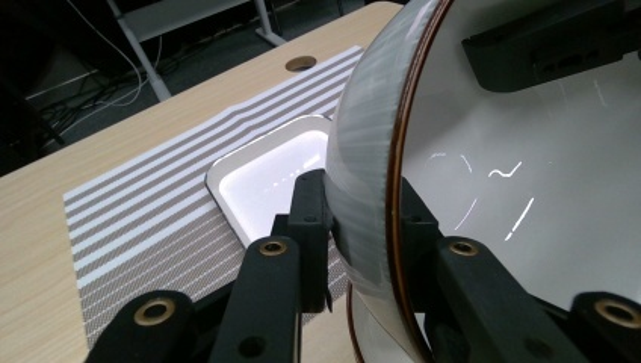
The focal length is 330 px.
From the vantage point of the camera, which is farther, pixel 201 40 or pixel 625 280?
pixel 201 40

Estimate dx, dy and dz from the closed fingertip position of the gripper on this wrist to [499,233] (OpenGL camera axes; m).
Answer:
(0.079, -0.018, -0.047)

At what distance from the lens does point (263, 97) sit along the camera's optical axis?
1.503 feet

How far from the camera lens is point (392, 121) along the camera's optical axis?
0.219 ft

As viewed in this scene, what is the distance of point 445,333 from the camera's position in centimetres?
6.6

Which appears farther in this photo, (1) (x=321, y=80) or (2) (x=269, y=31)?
(2) (x=269, y=31)

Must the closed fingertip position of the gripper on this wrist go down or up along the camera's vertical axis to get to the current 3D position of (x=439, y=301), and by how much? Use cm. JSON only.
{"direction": "down", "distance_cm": 1.8}

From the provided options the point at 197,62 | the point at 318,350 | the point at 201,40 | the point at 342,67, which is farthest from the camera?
the point at 201,40

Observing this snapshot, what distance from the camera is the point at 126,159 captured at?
0.409m

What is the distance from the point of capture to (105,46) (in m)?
1.791

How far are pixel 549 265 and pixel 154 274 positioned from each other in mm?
290

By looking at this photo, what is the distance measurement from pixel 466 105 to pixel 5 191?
52.6 cm

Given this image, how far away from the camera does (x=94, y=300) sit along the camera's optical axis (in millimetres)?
279

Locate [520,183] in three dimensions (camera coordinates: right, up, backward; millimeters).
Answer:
(99, -1, -161)

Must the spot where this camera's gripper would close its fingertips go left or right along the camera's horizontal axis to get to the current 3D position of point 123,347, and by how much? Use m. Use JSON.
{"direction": "left", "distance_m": 0.041}

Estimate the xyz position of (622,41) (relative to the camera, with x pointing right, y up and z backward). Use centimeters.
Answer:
(8.4, 3.9, -9.1)

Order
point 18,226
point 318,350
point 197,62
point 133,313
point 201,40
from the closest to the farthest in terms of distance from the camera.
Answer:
point 133,313, point 318,350, point 18,226, point 197,62, point 201,40

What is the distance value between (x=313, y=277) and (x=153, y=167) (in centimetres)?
36.9

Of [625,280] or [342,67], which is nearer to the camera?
[625,280]

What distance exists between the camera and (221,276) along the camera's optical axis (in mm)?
275

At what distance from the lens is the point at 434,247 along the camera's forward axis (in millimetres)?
74

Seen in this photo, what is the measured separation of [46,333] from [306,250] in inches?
12.09

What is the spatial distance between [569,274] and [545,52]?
121 millimetres

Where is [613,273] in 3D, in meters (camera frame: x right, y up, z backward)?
(0.135, -0.042, -0.150)

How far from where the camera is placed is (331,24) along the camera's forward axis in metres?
0.594

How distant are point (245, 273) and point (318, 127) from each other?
12.83 inches

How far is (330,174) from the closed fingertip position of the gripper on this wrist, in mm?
25
